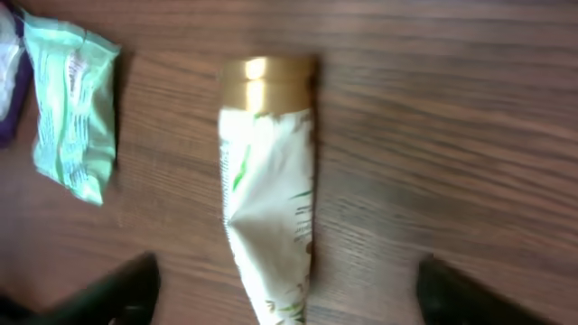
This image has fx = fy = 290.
> What lateral correction lines the TCP up with the tube @ [269, 199] in cm? Positive means left.
1.0
> right of the claw: the teal packet @ [73, 107]? Reply YES or NO.
NO.
> How far forward, along the gripper's axis, is the tube @ [269, 199] from the tips of the jaws in cm?
7.6
